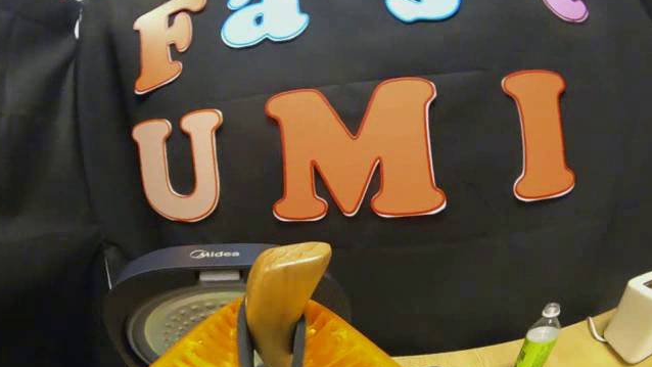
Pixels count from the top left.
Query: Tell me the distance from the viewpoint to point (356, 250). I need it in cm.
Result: 68.1 cm.
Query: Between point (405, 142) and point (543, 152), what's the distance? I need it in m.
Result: 0.322 m.
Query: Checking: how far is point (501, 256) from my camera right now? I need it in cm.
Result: 62.7 cm.
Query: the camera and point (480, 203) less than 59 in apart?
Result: Yes.
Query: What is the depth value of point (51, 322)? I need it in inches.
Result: 23.2 in.
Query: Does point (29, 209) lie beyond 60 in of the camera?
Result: No.
